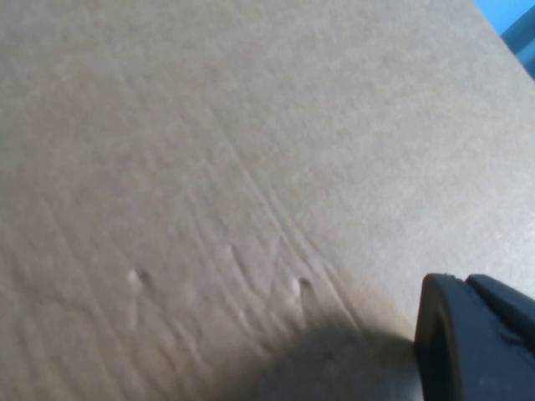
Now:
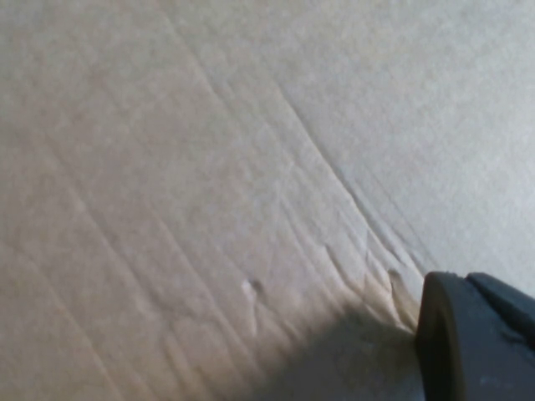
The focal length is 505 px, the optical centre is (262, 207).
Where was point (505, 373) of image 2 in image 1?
on the gripper
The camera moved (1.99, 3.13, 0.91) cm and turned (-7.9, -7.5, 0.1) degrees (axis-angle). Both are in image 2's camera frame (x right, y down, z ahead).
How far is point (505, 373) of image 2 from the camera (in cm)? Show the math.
Same point in image 1: it moves with the camera, so can't triangulate
Depth: about 7.8 cm
